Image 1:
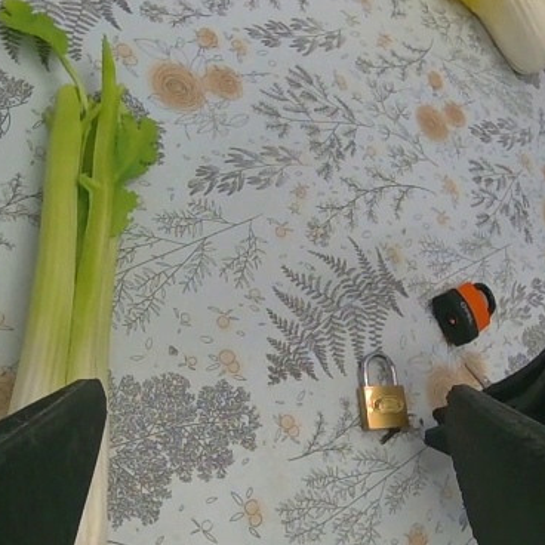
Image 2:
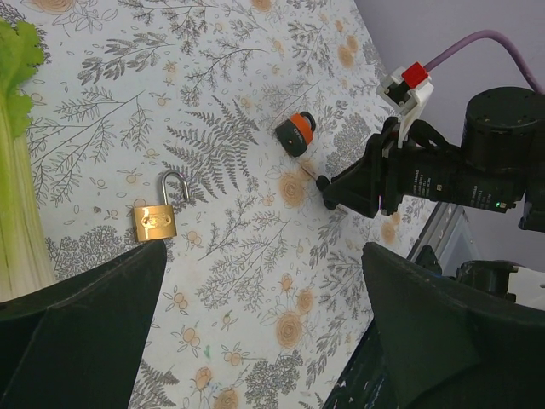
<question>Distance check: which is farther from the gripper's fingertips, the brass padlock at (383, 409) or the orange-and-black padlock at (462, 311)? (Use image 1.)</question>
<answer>orange-and-black padlock</answer>
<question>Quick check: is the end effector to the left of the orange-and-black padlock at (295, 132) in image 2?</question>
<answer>yes</answer>
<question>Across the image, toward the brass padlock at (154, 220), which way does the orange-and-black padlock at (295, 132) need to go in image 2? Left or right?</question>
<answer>left</answer>
